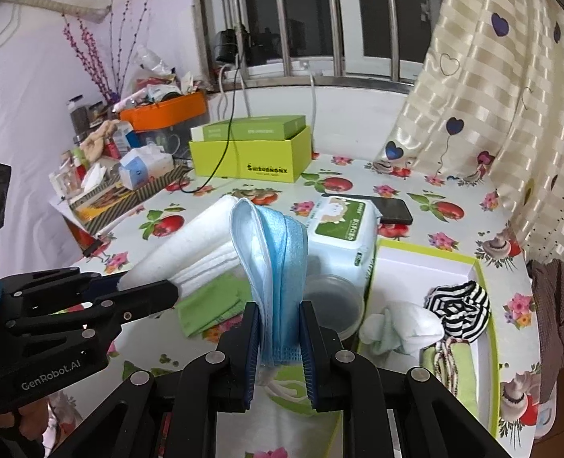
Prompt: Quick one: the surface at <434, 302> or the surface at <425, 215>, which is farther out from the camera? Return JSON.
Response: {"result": "surface at <425, 215>"}

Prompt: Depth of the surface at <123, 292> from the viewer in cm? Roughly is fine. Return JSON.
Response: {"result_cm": 12}

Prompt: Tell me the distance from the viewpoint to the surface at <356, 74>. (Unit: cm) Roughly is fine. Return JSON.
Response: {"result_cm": 54}

